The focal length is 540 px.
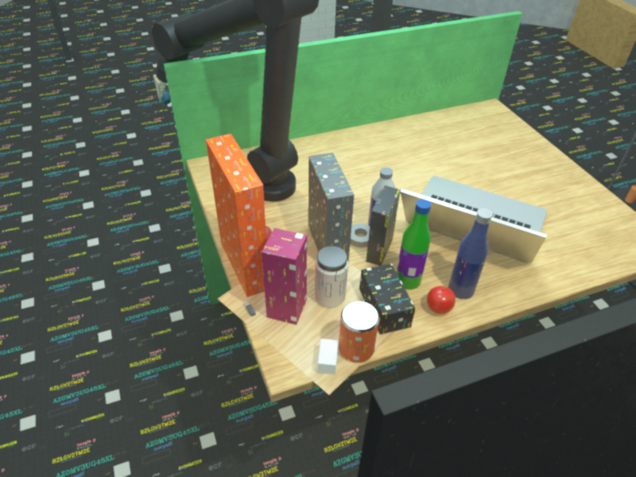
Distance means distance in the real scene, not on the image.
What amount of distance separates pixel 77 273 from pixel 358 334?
151.3cm

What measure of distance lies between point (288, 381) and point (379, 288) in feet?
0.883

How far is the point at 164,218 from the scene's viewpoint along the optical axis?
7.747 ft

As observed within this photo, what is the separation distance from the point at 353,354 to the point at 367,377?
0.796m

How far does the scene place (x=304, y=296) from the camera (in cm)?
115.9

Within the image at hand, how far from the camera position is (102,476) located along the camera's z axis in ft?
5.092

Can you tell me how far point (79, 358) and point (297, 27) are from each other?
1.362 m

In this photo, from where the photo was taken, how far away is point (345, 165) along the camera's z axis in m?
1.557

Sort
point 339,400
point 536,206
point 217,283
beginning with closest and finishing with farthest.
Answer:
point 536,206 → point 339,400 → point 217,283

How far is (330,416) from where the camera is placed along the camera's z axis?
170.1 centimetres

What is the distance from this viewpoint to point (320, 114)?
1630 mm

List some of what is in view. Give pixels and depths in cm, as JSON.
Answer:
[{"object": "bottle", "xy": [471, 257], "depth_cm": 111.1}, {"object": "laptop", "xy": [463, 219], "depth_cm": 119.5}, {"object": "block", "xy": [327, 356], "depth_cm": 104.4}]

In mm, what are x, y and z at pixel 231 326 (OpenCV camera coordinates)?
(-313, 319, 1946)

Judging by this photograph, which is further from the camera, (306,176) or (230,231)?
(306,176)

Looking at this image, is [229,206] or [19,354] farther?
[19,354]

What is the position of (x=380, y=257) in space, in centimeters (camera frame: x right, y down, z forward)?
(14.6, 4.6, 125.2)

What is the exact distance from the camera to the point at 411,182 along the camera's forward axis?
1.506m

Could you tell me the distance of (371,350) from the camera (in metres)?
1.061
